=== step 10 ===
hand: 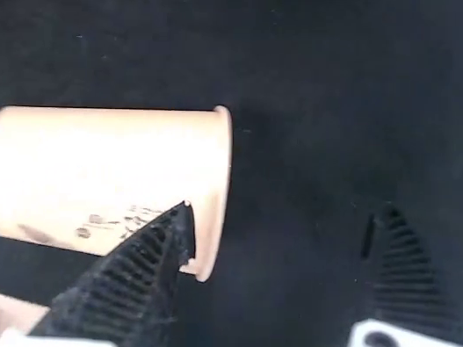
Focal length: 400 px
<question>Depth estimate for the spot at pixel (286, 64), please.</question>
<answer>21.0 cm</answer>
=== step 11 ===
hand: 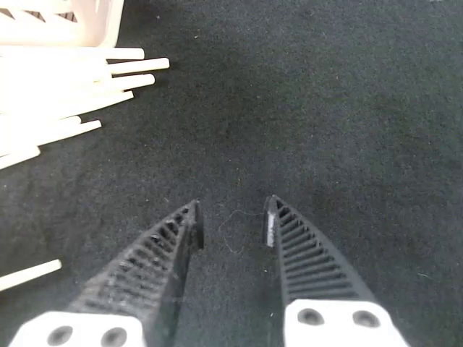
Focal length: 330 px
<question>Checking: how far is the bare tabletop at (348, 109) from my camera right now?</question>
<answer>20.1 cm</answer>
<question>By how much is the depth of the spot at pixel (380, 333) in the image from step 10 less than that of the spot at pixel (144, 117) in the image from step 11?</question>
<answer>11.4 cm</answer>
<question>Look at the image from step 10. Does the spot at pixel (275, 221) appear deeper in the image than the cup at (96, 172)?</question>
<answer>Yes</answer>
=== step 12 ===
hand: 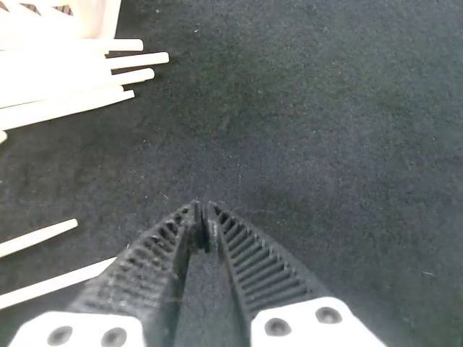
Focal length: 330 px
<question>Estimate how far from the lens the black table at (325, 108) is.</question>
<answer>19.6 cm</answer>
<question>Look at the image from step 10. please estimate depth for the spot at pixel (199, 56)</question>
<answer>19.8 cm</answer>
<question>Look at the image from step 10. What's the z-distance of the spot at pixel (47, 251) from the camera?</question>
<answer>20.1 cm</answer>
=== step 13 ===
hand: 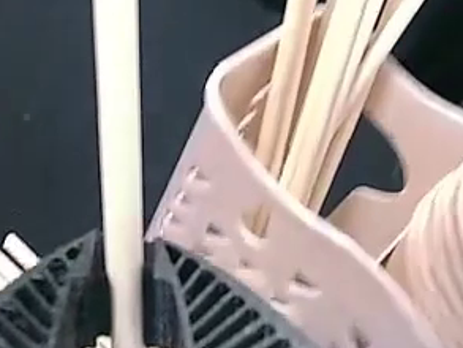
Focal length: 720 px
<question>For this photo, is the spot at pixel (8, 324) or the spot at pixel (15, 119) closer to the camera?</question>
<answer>The spot at pixel (8, 324)</answer>
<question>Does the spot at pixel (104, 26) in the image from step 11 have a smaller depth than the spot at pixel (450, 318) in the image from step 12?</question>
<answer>No</answer>
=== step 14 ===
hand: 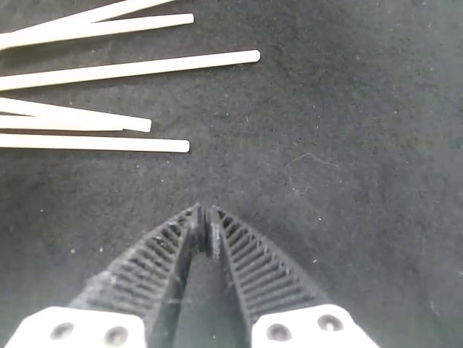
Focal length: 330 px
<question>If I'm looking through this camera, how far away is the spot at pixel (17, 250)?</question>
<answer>14.0 cm</answer>
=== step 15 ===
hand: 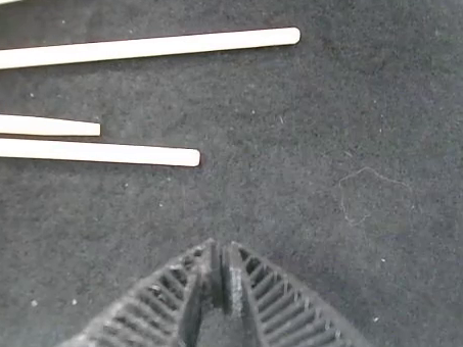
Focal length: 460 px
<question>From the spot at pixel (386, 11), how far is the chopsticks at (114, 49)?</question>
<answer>11.0 cm</answer>
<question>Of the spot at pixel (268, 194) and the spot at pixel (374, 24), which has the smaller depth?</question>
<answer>The spot at pixel (268, 194)</answer>
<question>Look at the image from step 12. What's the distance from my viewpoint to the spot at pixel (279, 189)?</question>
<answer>18.0 cm</answer>
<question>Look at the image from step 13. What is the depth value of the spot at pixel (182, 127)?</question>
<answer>38.8 cm</answer>
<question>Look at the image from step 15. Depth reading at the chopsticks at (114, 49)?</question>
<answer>17.1 cm</answer>
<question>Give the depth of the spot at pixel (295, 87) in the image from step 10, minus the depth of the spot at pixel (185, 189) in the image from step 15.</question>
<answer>5.3 cm</answer>
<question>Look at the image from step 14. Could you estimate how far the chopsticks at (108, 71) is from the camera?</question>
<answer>16.6 cm</answer>
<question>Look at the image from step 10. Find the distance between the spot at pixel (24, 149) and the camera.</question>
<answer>14.7 cm</answer>
